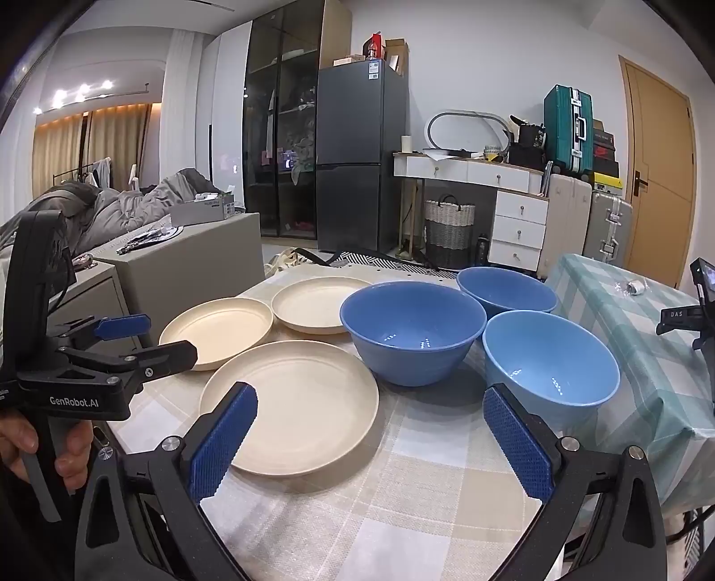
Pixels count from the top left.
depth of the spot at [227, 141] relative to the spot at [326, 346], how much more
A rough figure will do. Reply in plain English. Compared with the spot at [326, 346], the spot at [227, 141] is farther from the lens by 5 ft.
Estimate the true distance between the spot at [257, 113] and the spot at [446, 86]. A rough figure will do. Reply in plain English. Straight-line distance, the spot at [257, 113] to the spot at [446, 86]: 5 ft.
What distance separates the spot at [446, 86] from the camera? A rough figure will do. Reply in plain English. The range from the camera to the spot at [446, 86] is 5 ft.
